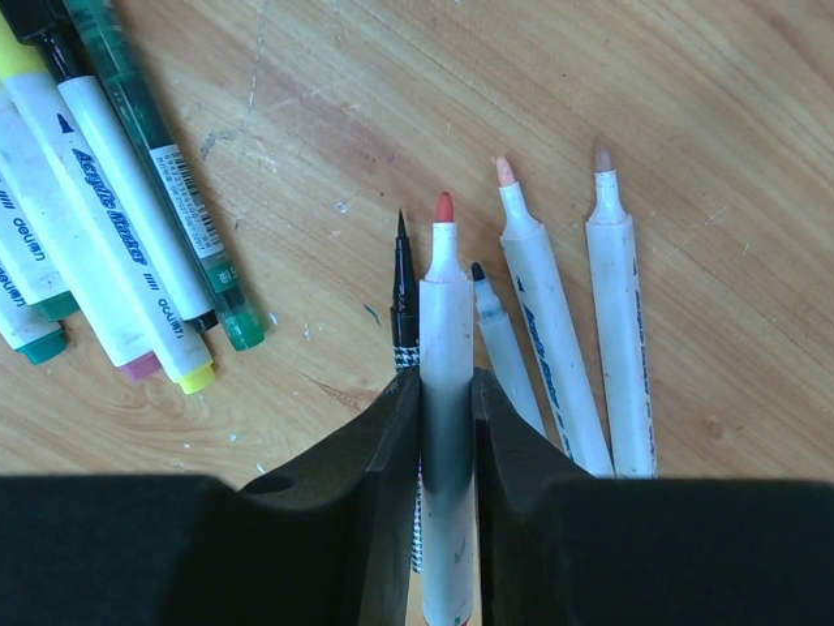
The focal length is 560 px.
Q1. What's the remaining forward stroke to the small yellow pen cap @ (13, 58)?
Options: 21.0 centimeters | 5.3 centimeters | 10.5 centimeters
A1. 5.3 centimeters

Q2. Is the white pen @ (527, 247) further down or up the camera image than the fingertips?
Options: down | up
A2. up

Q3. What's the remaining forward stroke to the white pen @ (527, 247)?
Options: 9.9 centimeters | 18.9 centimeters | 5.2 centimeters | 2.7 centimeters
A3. 2.7 centimeters

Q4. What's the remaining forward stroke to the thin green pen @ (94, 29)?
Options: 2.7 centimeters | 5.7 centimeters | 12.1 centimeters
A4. 5.7 centimeters

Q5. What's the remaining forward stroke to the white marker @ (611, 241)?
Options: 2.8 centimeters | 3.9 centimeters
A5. 2.8 centimeters

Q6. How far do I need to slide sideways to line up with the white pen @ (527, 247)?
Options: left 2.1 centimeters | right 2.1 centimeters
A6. right 2.1 centimeters

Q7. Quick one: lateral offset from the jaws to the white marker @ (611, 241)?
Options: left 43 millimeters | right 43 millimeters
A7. right 43 millimeters

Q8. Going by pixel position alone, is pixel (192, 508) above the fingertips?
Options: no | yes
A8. no

